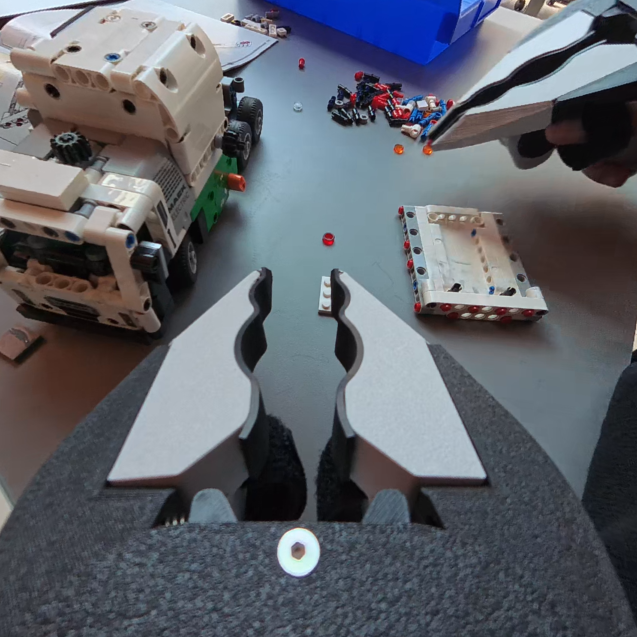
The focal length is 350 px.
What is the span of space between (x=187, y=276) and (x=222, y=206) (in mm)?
60

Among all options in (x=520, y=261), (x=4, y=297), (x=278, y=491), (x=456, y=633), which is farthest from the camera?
(x=520, y=261)

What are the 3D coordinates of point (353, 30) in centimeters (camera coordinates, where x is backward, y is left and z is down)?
(-38.0, -3.7, -32.0)

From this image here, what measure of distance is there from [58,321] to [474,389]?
0.18 metres

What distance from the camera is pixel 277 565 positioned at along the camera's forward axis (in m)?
0.05

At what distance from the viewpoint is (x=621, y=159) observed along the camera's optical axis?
231 mm

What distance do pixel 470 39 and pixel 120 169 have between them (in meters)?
0.47

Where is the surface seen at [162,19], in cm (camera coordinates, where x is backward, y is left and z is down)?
(-15.1, 7.1, -13.6)

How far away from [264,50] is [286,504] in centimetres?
40.8

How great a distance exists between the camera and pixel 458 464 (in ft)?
0.22

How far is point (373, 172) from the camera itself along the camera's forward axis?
0.880 feet

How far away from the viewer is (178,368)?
3.39 inches

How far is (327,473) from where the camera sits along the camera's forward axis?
0.15 meters

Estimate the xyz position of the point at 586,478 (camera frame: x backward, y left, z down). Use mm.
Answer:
(-171, -126, 76)

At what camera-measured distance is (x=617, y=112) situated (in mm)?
194

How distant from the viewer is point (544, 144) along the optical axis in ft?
0.73

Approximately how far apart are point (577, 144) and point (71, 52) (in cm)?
26.4

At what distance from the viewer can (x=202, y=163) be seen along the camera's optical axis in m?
0.17

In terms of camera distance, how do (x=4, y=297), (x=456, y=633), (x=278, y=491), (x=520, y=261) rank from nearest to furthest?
(x=456, y=633)
(x=278, y=491)
(x=4, y=297)
(x=520, y=261)

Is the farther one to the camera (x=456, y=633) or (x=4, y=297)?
(x=4, y=297)

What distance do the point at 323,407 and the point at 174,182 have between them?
126 millimetres

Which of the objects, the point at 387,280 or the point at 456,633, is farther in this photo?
the point at 387,280
